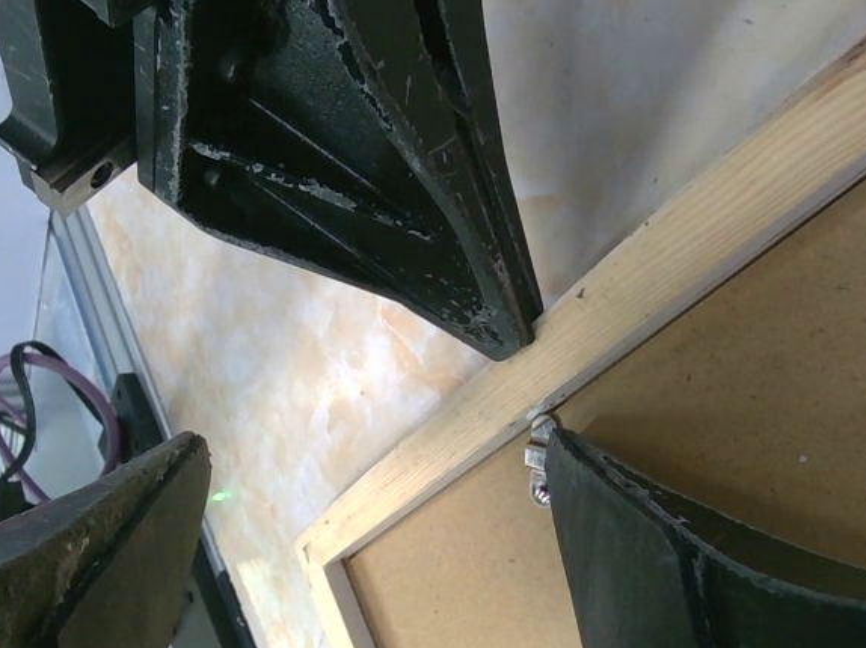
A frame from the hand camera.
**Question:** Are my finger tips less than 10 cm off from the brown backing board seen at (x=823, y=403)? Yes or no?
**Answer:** Yes

